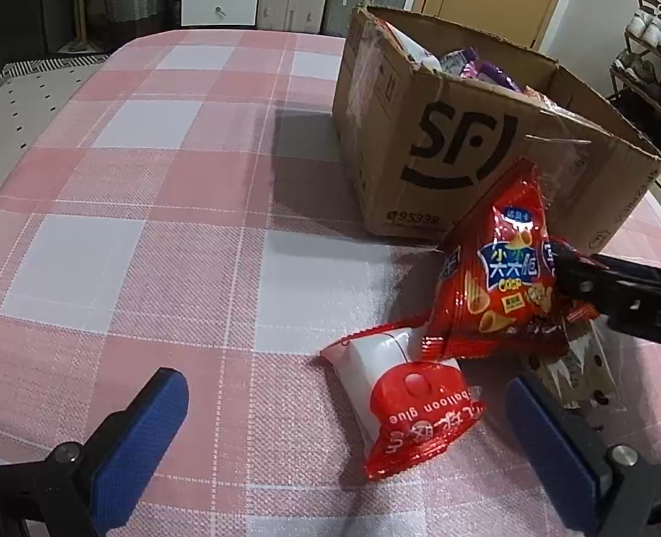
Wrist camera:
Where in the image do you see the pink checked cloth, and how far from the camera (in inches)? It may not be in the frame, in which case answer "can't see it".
<158, 245>, 7.9in
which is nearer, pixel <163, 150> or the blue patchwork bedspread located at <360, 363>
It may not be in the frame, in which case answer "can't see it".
can't see it
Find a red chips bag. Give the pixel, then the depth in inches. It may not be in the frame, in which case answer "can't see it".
<494, 282>, 6.1in
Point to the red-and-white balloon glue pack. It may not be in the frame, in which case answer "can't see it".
<406, 414>
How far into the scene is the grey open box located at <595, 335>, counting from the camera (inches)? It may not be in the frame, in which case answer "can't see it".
can't see it
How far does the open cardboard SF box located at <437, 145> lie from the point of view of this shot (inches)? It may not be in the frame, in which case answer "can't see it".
6.8in
